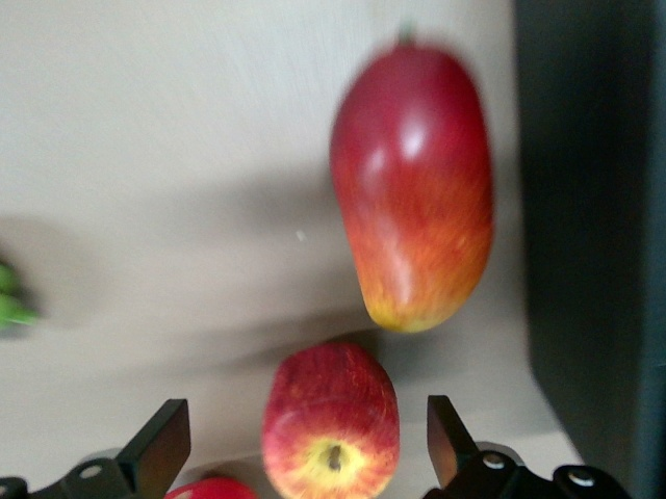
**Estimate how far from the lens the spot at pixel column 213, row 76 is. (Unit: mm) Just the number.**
179

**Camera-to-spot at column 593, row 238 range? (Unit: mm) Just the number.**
134

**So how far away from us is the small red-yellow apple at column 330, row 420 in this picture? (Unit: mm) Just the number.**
169

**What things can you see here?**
Mango-like fruit, apple, partly visible red item, bright green item, dark panel-like object, black gripper jaws

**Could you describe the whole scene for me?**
A camera looks down on a pale surface where a mango-like fruit and a red-yellow apple sit near each other, with another red item partly cut off at the bottom. Something bright green peeks in at the left edge, and a dark panel-like object stands along the right. The two black jaws of a gripper reach in from the bottom.

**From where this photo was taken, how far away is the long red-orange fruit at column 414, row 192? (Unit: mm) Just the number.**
140

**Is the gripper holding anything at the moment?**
No, its black jaws are open and nothing is gripped between them.

